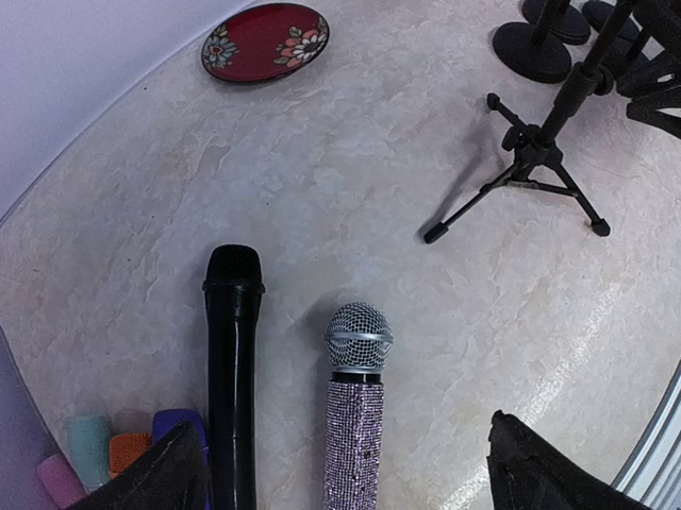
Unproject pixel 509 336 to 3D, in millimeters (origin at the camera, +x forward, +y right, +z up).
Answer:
(292, 142, -68)

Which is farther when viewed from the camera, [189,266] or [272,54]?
[272,54]

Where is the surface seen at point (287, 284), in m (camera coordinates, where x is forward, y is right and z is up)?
(0.317, -0.046, -0.024)

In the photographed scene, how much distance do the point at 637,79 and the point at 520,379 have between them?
10.01 inches

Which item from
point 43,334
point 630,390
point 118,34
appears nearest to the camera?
point 630,390

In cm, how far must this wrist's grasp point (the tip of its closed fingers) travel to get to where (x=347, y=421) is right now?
15.8

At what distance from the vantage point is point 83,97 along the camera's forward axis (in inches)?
15.23

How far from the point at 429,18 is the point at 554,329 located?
1.351ft

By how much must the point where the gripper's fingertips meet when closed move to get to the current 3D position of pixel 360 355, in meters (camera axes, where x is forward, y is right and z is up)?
(0.156, 0.011, -0.017)

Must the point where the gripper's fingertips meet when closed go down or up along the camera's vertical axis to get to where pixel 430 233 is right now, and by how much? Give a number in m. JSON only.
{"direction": "up", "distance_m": 0.070}

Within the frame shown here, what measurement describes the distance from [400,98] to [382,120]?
3.8cm

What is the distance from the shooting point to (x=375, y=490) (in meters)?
0.234

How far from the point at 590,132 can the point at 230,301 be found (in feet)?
1.383

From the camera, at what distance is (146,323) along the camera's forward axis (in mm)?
311

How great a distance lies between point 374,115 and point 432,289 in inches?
7.46

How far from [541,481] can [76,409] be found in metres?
0.391

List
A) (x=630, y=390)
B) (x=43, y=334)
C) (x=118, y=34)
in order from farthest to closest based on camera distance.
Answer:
(x=118, y=34), (x=43, y=334), (x=630, y=390)

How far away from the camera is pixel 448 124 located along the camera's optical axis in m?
0.363

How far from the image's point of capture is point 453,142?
1.167 feet

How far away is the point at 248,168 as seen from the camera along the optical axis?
1.172 feet

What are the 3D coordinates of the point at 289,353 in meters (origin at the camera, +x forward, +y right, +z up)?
(0.298, -0.042, -0.079)

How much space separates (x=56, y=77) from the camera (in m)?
0.336

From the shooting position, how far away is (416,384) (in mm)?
285

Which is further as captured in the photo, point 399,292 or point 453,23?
point 453,23

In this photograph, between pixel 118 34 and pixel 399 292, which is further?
pixel 118 34

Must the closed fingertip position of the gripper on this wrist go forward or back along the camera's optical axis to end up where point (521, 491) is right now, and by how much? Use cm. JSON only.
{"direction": "back", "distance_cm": 2.1}

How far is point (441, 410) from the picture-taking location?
27.6 centimetres
